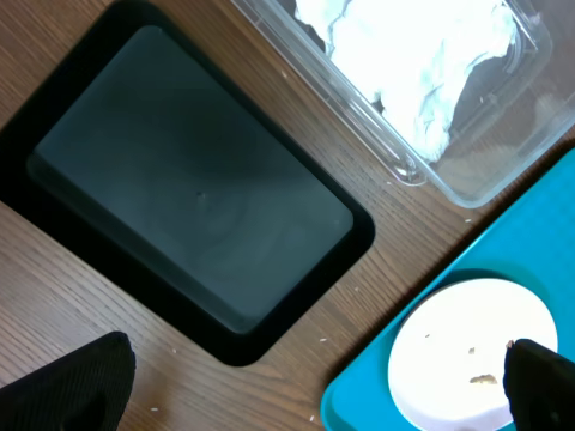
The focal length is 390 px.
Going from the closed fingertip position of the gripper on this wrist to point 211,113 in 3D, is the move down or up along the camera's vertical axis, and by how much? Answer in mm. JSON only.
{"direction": "up", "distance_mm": 121}

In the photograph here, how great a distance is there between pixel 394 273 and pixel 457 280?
0.07 meters

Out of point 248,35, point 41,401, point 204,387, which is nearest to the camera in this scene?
point 41,401

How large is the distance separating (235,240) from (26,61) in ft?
0.71

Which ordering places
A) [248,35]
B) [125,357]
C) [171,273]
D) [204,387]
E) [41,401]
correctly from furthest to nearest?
[204,387]
[171,273]
[248,35]
[125,357]
[41,401]

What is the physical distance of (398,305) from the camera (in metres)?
0.39

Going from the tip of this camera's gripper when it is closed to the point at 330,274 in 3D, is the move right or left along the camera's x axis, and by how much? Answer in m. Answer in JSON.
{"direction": "right", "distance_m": 0.034}

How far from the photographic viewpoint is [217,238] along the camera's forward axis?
0.37m

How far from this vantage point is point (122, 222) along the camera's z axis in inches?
14.10

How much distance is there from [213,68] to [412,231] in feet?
0.77

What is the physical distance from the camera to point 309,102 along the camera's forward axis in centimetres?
34.2

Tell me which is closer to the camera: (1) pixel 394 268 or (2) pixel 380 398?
(1) pixel 394 268

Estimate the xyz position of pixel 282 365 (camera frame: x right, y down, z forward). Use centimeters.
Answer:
(-0.5, 15.4, 40.0)

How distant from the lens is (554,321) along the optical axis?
0.41 metres

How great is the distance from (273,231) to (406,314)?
0.533 feet

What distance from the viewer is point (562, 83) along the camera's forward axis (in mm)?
311

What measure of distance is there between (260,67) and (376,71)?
0.10 m

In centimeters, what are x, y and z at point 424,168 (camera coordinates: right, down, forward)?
(12.9, -4.4, 35.4)

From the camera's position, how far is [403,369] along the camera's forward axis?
399 millimetres

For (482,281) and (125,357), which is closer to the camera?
(125,357)

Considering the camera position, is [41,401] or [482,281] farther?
[482,281]

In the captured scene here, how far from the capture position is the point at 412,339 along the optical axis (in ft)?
1.28

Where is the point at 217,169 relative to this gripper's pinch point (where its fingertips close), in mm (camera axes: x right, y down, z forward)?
(-69, -75, 256)

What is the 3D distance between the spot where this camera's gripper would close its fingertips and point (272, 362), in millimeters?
325

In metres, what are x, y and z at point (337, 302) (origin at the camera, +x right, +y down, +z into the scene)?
(0.051, 0.087, 0.388)

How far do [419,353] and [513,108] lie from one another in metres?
0.26

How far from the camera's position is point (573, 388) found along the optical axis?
0.217 feet
